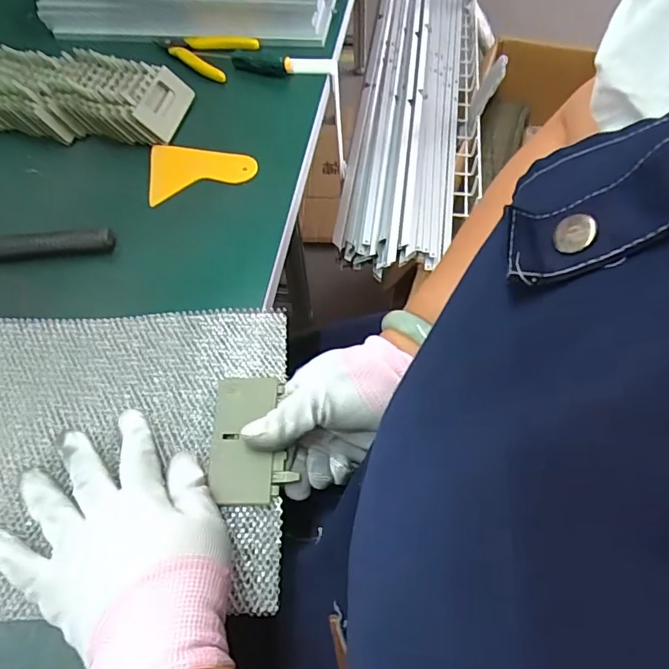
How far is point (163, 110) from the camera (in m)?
0.51
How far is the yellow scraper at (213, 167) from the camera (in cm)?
48.3
